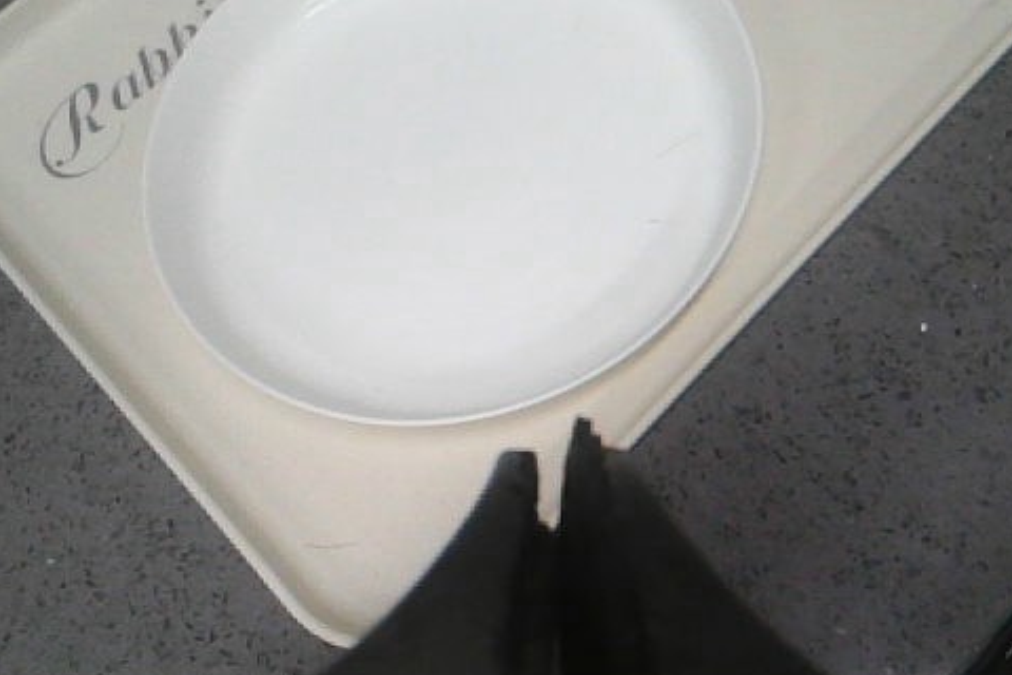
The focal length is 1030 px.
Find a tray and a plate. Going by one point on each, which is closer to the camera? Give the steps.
Tray: pixel (26, 125), depth ~ 35.6 cm
Plate: pixel (452, 155), depth ~ 32.3 cm
Compare the depths: 32.3 < 35.6
Closer: plate
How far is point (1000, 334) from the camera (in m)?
0.28
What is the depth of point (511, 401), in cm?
27.9
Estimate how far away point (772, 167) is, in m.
0.31
